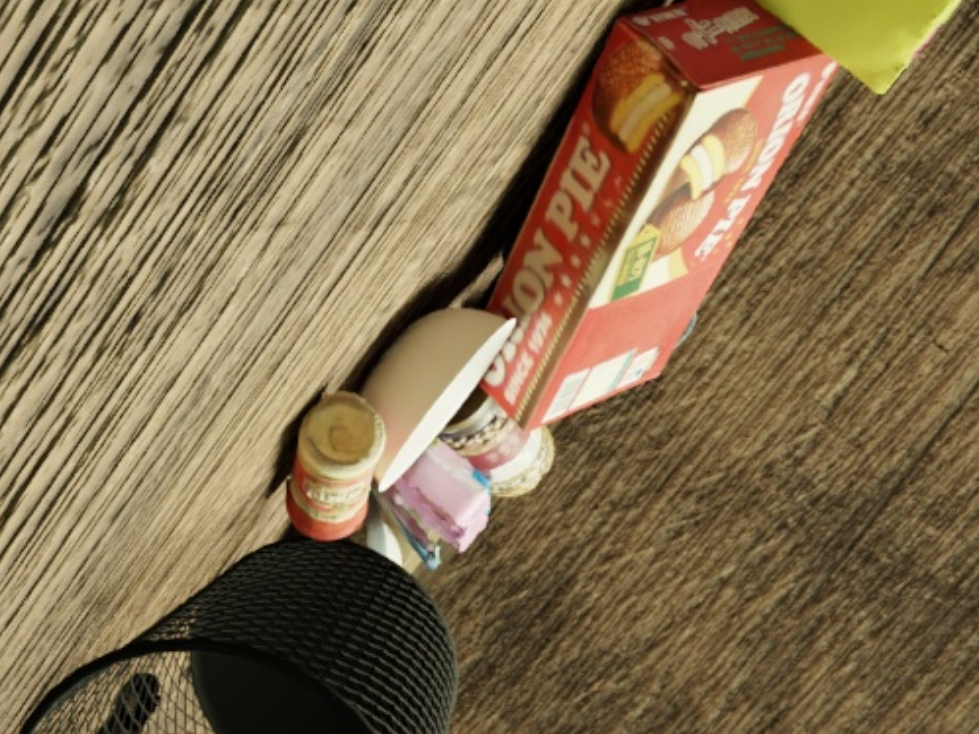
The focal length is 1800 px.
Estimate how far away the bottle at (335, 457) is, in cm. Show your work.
Opposite edges: (353, 392), (313, 539)
Real size ~ 7.4 cm
Size in the image = sqrt((353 - 313)**2 + (539 - 392)**2) = 152 px
Distance = focal length * real size / size in the image = 1800 * 7.4 / 152 = 87.6 cm
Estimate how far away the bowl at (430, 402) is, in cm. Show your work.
Opposite edges: (514, 321), (377, 487)
Real size ~ 10.9 cm
Size in the image = sqrt((514 - 377)**2 + (487 - 321)**2) = 215 px
Distance = focal length * real size / size in the image = 1800 * 10.9 / 215 = 91.3 cm
